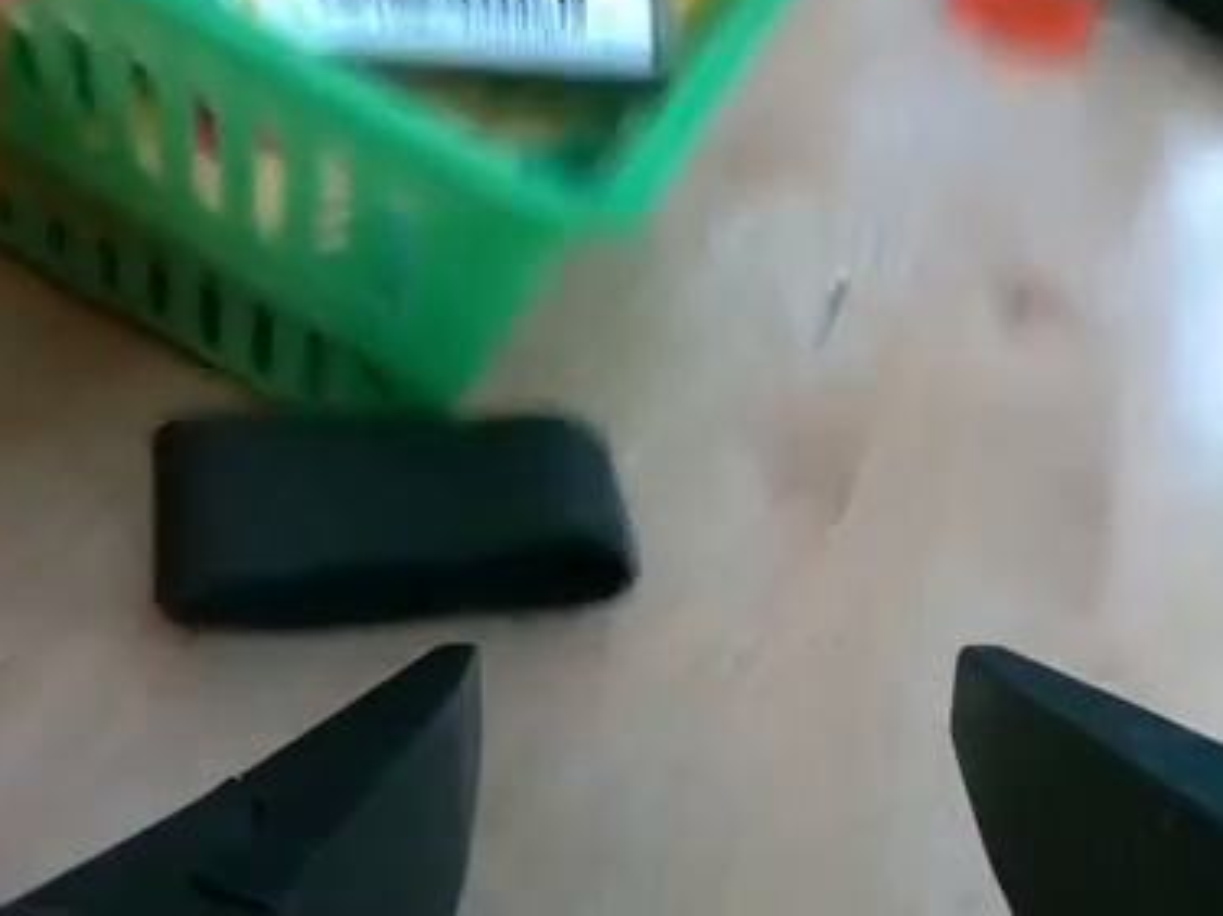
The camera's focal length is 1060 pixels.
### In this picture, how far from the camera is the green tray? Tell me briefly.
From the viewpoint of this photo, the green tray is 9.6 cm away.

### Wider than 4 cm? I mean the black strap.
No.

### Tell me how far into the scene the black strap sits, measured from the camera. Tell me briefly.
The depth of the black strap is 11.7 cm.

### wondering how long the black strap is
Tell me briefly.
End to end, the black strap spans about 5.3 cm.

